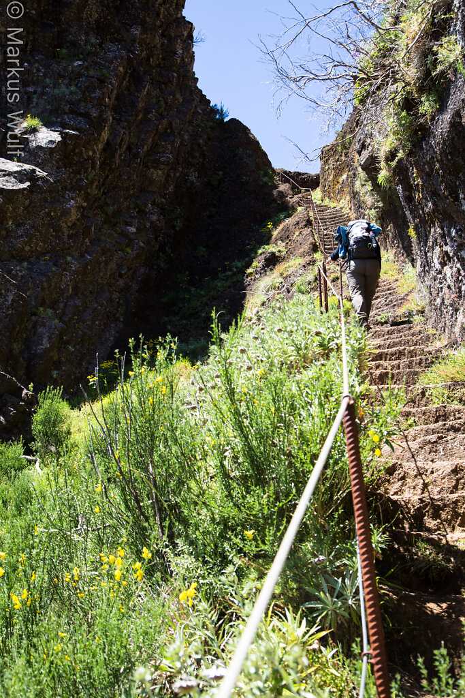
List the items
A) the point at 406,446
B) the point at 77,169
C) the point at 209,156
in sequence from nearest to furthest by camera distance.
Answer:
the point at 406,446 → the point at 77,169 → the point at 209,156

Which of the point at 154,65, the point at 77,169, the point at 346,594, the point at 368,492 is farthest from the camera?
the point at 154,65

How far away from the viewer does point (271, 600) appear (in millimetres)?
3020

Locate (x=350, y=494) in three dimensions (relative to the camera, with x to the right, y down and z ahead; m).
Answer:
(0.88, 1.08, 3.58)

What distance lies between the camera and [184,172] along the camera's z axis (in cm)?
2041

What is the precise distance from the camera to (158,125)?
1783 centimetres

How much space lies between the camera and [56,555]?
12.1 ft

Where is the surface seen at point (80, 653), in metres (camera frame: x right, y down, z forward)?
(-0.77, 1.55, 2.45)

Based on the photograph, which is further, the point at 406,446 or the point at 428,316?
the point at 428,316

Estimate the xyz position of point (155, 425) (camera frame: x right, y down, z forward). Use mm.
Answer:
(-672, 663, 4199)

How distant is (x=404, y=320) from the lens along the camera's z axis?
322 inches

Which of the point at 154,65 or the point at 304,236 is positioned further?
the point at 154,65

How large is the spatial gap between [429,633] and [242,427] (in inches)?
69.7

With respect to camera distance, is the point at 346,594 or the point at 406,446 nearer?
the point at 346,594

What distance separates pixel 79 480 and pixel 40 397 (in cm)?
629

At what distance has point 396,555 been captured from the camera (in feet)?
12.1

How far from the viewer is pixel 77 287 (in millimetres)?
14180

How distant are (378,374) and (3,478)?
6402 millimetres

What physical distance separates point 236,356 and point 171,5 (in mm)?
19677

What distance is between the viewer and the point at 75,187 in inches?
552

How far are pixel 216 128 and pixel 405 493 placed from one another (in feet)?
76.9

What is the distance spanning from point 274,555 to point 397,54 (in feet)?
25.8

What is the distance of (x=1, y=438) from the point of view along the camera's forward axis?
10617 millimetres
